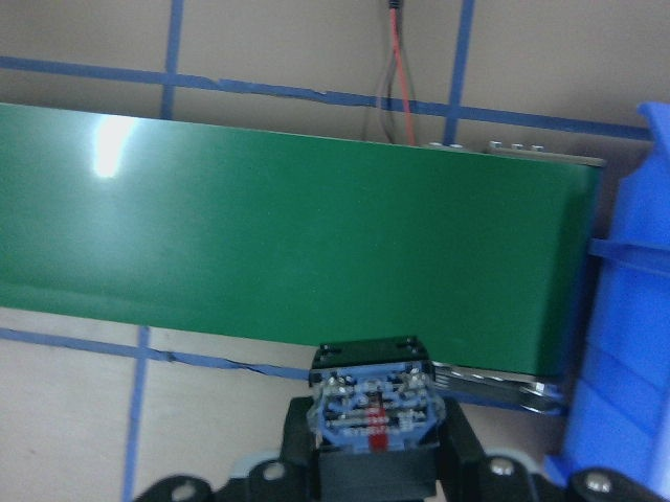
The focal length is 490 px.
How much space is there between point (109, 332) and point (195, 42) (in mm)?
260

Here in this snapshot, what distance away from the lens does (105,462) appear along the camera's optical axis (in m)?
0.45

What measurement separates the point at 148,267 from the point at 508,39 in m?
0.33

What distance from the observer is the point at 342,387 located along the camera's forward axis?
146 mm

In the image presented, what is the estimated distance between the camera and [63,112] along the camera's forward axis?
346 millimetres

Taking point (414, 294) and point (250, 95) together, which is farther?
point (250, 95)

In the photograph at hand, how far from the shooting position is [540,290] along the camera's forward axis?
13.28 inches

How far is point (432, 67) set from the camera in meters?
0.39

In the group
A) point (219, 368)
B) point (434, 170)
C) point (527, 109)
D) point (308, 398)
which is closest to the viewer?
point (308, 398)

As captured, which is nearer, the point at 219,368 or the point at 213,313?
the point at 213,313

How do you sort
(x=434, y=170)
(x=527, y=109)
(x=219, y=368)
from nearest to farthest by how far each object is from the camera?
(x=434, y=170) < (x=527, y=109) < (x=219, y=368)

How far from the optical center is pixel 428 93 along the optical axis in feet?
1.29

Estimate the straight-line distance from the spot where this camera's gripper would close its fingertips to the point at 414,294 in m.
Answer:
0.19

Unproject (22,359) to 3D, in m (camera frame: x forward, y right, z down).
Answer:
(0.438, -0.284, 0.097)

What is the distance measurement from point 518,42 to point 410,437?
35.3 centimetres

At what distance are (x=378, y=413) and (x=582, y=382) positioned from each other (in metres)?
0.33

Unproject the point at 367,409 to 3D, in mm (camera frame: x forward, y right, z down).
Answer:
(140, 9, 45)

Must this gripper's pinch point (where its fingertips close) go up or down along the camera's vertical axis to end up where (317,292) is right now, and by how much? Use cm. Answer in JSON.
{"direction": "up", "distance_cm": 3.0}

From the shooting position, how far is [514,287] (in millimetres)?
338

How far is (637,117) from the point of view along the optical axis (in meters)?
0.39

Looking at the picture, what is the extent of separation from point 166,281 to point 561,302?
0.28 meters

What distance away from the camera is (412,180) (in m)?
0.33

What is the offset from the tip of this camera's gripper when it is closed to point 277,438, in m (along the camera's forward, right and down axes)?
(0.273, -0.064, 0.108)

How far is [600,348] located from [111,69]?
45.4 centimetres

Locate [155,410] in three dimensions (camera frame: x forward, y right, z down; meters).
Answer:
(0.437, -0.163, 0.142)

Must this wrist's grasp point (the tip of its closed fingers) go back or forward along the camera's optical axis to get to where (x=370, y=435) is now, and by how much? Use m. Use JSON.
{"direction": "back", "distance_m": 0.026}
